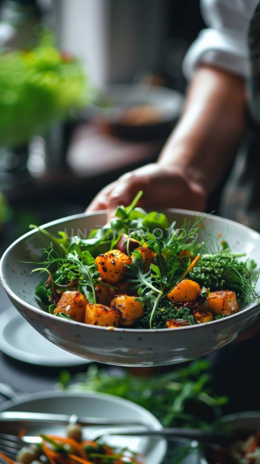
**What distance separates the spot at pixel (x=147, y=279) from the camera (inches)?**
26in

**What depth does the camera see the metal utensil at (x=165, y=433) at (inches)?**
30in

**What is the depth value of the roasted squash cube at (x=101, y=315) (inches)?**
25in

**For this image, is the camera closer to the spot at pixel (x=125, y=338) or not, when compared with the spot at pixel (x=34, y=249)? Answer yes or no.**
Yes

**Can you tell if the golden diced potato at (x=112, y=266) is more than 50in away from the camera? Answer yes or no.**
No

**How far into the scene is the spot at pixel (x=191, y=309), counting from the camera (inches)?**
25in

